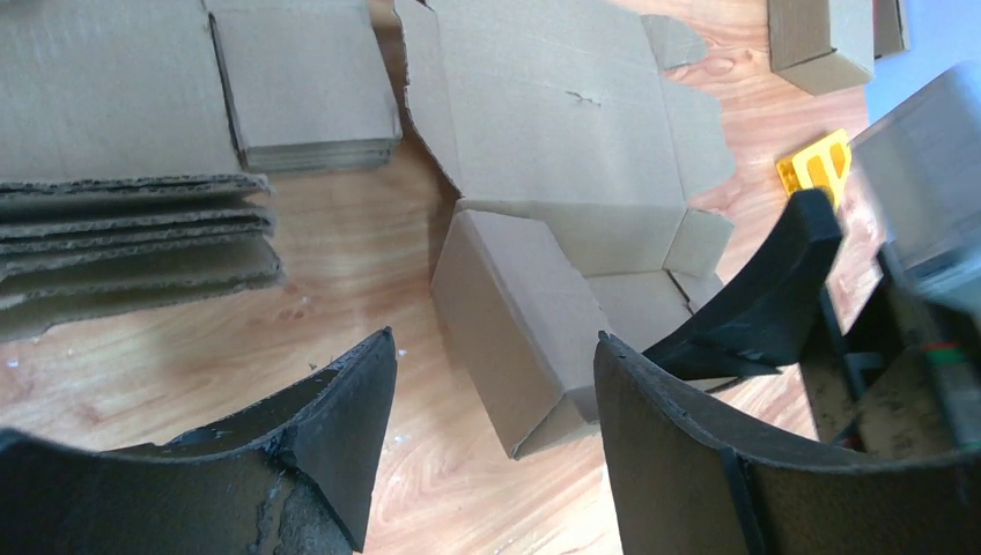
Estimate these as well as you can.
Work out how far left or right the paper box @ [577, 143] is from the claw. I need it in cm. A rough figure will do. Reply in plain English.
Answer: 4 cm right, approximately.
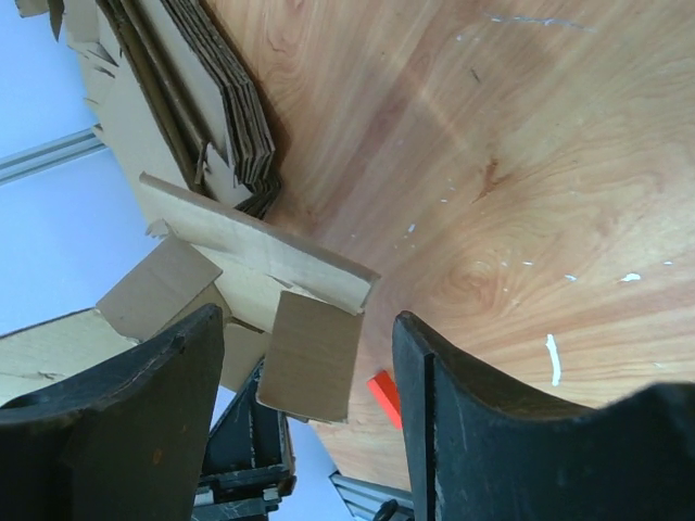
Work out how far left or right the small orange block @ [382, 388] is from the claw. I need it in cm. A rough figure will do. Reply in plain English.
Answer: 6 cm right, approximately.
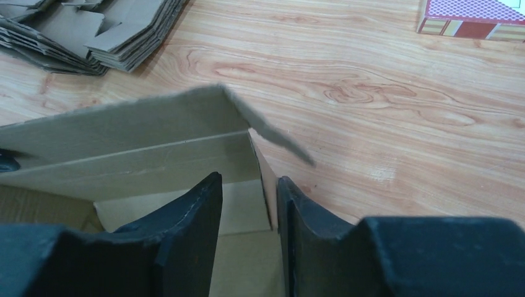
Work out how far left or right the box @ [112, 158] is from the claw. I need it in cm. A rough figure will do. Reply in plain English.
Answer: 7 cm left, approximately.
